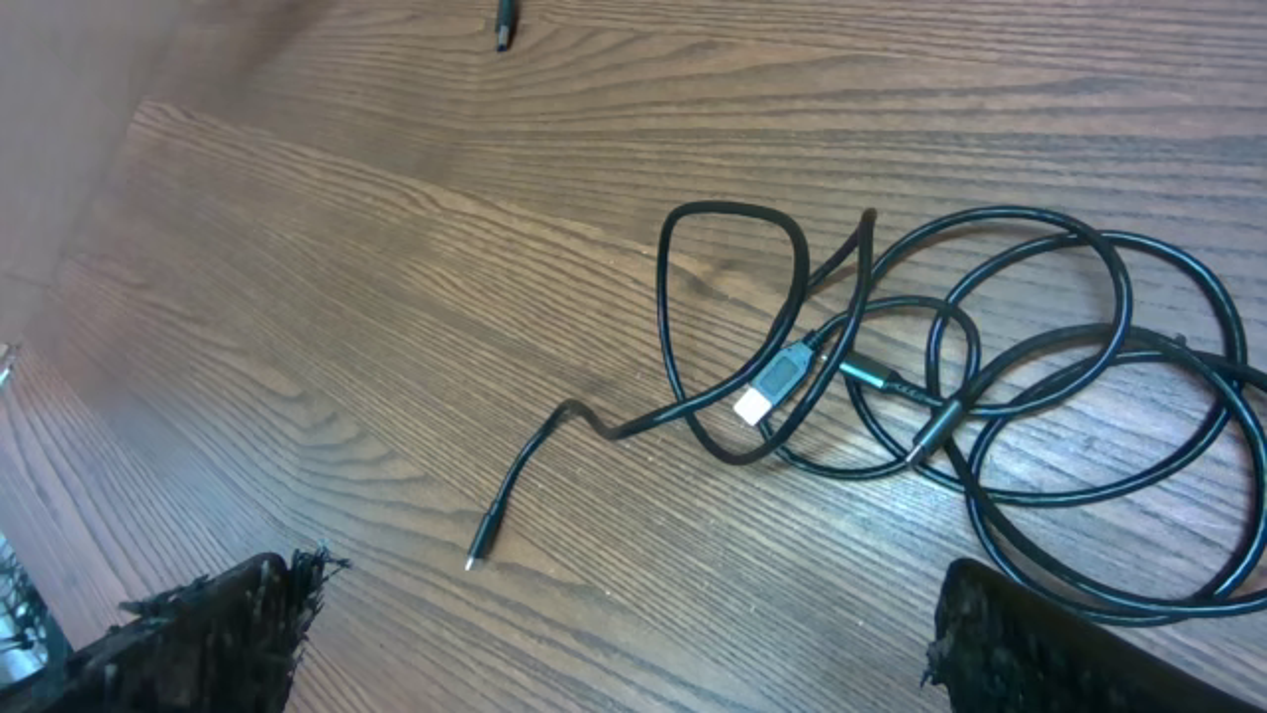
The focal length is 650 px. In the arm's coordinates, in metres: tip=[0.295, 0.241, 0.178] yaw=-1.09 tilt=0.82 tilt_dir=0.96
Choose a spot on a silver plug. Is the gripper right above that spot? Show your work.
Silver plug: pixel (771, 387)
Going straight down, the gripper lands at: (834, 556)
Error right in the picture ≈ -0.020 m
Error up in the picture ≈ 0.070 m
Picture right, in the arm's axes = (cos(yaw), sin(yaw)) = (cos(-1.09), sin(-1.09)) = (0.462, -0.887)
Picture up, in the arm's axes = (-sin(yaw), cos(yaw)) = (0.887, 0.462)
Move = error right × picture right + error up × picture up = -0.020 × (0.462, -0.887) + 0.070 × (0.887, 0.462) = (0.053, 0.050) m
Target = tip + move = (0.295, 0.241) + (0.053, 0.050) = (0.348, 0.291) m
Distance to move = √(0.053² + 0.050²) = 0.073 m
Lined up (within 0.02 m)? 0.073 ≥ 0.02, so no
